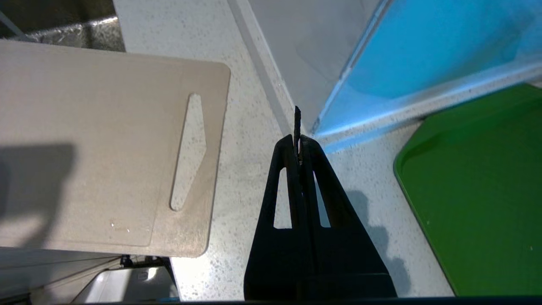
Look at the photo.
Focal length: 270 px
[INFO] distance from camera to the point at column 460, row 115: 356 mm
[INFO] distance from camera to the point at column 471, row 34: 213 mm
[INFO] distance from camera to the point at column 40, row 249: 286 mm
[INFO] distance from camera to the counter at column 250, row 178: 335 mm
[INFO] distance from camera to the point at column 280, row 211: 316 mm
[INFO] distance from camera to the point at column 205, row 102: 359 mm
